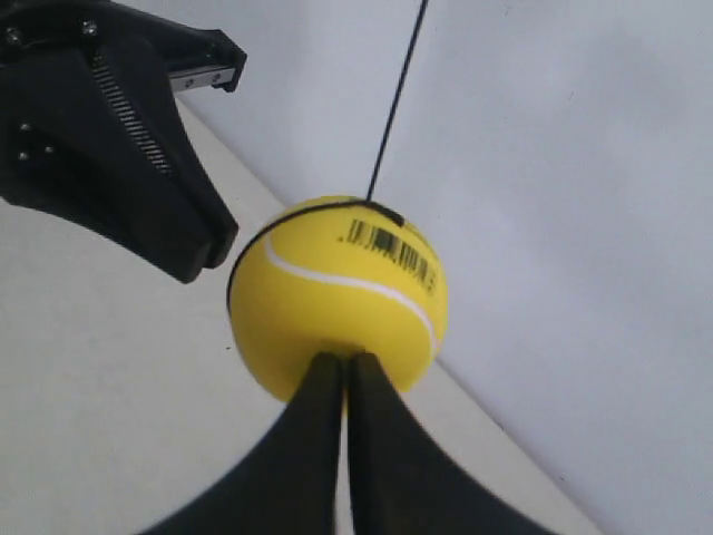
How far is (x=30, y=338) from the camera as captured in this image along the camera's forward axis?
33.5cm

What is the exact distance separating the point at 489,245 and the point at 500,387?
9.9 centimetres

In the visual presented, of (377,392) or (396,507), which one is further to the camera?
(377,392)

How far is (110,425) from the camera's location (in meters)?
0.302

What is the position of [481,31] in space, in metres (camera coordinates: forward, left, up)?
(0.348, -0.080, 0.134)

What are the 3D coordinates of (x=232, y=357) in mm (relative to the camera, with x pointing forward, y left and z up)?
(362, 81, -74)

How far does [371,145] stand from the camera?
43.7 cm

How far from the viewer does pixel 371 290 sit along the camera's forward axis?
0.113 meters

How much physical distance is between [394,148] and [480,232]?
0.320 ft

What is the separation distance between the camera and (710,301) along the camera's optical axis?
273 mm

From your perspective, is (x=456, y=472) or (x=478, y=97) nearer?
(x=456, y=472)

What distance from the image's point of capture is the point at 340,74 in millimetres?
452

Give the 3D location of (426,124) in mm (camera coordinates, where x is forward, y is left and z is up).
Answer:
(392, -51, 86)

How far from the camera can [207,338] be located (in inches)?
14.55

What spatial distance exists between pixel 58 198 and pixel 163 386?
7.97 inches

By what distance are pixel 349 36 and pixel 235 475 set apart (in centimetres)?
41.5

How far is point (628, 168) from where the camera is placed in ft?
0.962

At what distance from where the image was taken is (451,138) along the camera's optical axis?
37.7 centimetres

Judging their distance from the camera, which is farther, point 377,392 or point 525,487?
point 525,487

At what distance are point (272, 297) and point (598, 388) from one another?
273 mm

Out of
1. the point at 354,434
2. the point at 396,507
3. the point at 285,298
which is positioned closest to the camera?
the point at 396,507

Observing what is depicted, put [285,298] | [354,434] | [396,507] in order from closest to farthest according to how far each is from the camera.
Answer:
[396,507]
[354,434]
[285,298]

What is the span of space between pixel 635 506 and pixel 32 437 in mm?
333
